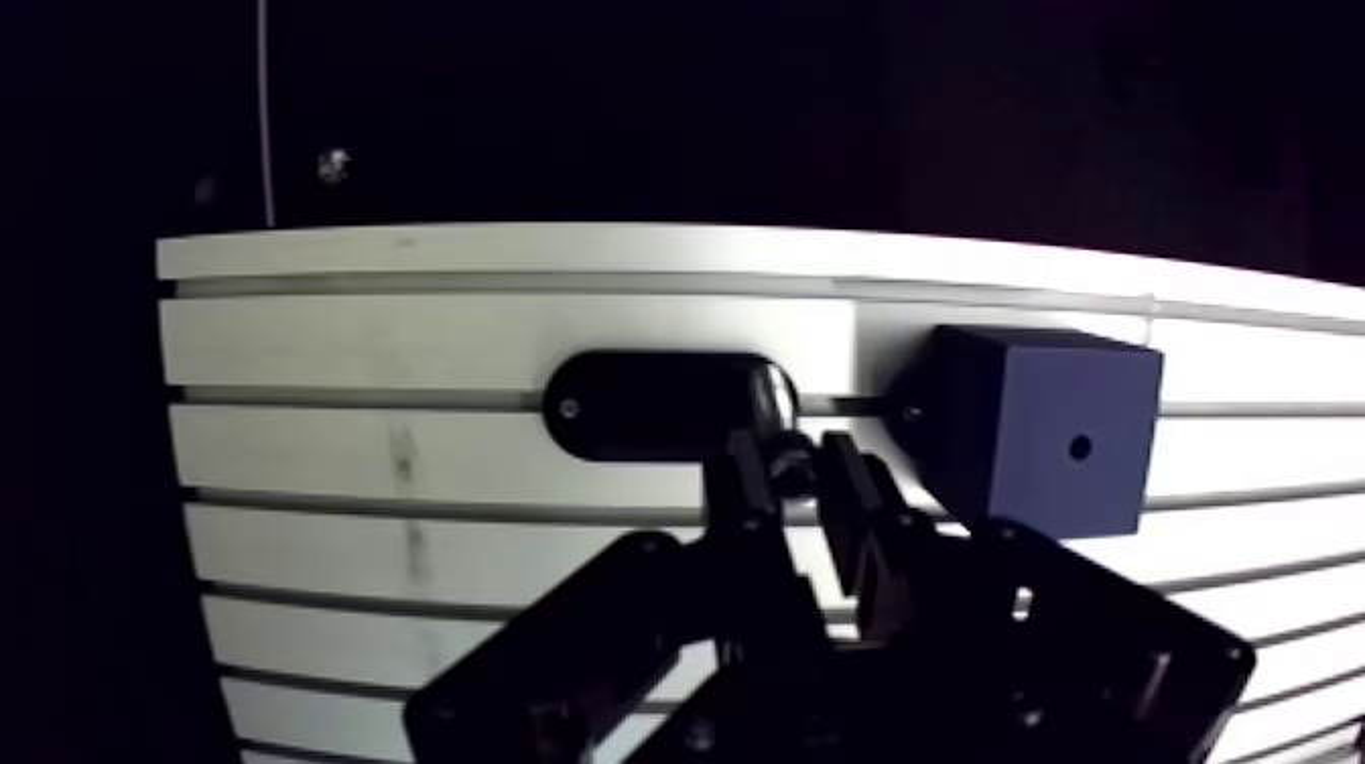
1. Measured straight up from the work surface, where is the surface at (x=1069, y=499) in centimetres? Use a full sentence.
The surface at (x=1069, y=499) is 7.1cm above the work surface.
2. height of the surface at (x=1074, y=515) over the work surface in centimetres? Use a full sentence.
Relative to the work surface, the height of the surface at (x=1074, y=515) is 7.1cm.
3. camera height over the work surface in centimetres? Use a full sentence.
The camera is 32.0cm above the work surface.
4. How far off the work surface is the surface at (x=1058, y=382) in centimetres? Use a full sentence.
The surface at (x=1058, y=382) is 7.2cm above the work surface.
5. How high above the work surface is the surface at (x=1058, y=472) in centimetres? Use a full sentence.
Measured up from the work surface, the surface at (x=1058, y=472) is at 7.1cm.
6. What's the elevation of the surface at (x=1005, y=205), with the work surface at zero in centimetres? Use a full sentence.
The surface at (x=1005, y=205) is 0.0cm above the work surface.
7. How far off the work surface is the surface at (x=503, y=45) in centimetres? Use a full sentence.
Measured up from the work surface, the surface at (x=503, y=45) is at 0.0cm.
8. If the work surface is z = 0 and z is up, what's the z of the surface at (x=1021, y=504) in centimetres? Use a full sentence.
Measured up from the work surface, the surface at (x=1021, y=504) is at 7.1cm.
